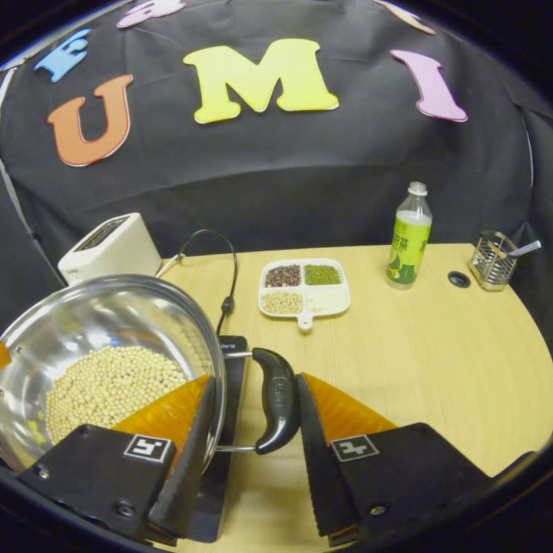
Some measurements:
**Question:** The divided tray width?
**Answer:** 16.3 cm

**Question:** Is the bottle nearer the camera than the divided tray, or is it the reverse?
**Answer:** the bottle

